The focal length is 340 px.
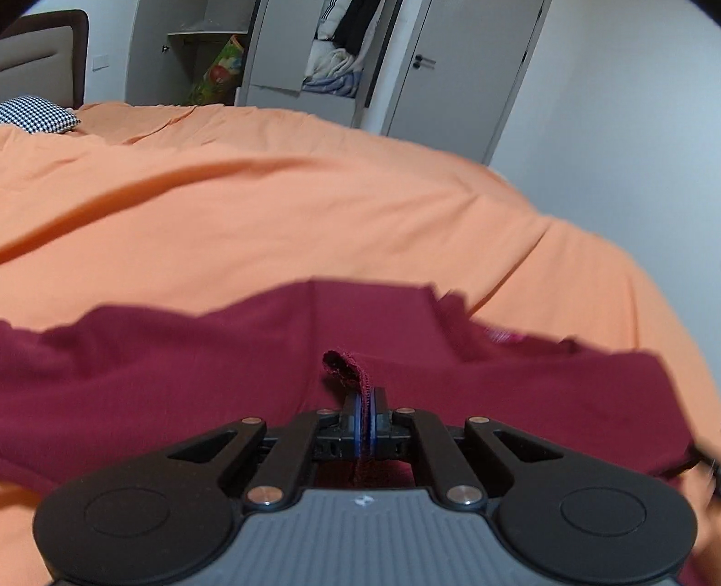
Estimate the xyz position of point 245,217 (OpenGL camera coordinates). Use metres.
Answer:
(-0.116, 0.077, -0.326)

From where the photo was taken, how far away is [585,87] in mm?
1728

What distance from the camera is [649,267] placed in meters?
1.22

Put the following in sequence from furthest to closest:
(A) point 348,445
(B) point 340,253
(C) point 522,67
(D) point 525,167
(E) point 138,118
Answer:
(D) point 525,167
(C) point 522,67
(E) point 138,118
(B) point 340,253
(A) point 348,445

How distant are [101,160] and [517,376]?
21.43 inches

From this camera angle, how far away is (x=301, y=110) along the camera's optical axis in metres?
2.24

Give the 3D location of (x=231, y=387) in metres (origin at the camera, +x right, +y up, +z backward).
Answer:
(-0.070, -0.050, -0.169)

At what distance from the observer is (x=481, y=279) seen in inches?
13.93

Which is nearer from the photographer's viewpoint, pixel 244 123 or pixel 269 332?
pixel 269 332

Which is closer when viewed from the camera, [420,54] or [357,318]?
[357,318]

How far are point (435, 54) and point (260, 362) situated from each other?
260.1 cm

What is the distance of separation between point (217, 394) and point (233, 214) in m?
0.22

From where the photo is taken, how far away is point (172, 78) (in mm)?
2154

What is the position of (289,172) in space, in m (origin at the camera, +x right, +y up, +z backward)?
(-0.096, 0.163, -0.431)

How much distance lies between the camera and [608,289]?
438mm

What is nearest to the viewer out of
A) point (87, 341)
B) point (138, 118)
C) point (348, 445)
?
point (348, 445)

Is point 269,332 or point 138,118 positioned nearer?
point 269,332

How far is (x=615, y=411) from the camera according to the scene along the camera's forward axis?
22.3 cm

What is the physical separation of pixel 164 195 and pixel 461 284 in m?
0.34

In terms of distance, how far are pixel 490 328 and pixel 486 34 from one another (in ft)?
8.60

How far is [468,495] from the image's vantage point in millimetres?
59

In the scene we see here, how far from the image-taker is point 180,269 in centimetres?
24.7

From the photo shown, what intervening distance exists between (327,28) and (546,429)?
270.7 cm
